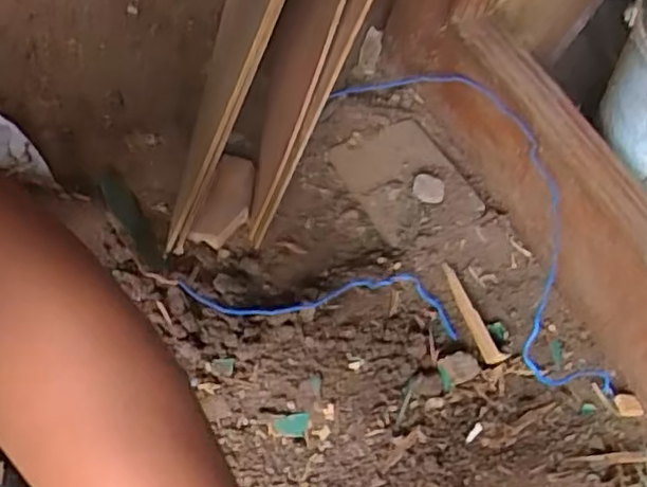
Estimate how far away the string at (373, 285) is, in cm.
50.4
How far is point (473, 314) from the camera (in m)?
0.48
